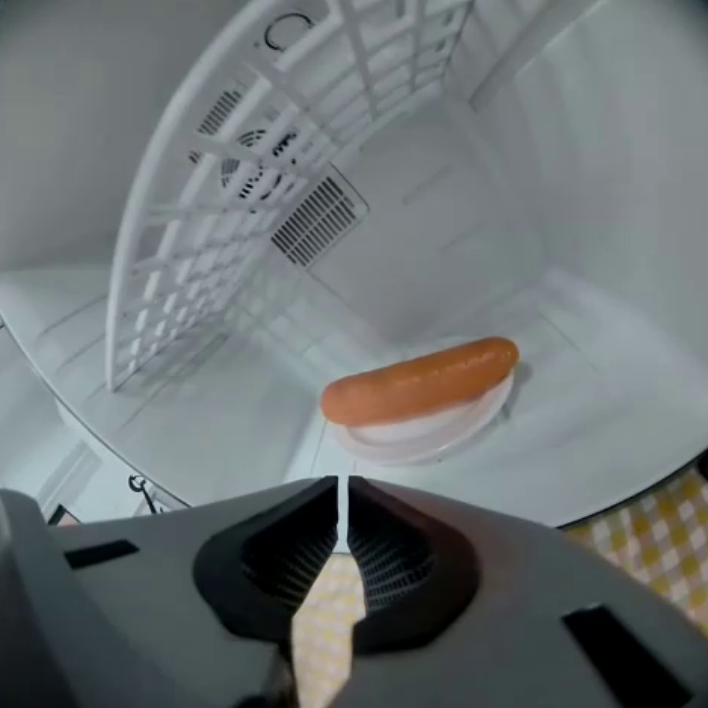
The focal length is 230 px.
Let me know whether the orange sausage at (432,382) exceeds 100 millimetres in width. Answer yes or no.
No
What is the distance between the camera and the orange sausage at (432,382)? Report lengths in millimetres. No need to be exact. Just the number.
157
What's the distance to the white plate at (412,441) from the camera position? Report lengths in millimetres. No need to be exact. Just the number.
156
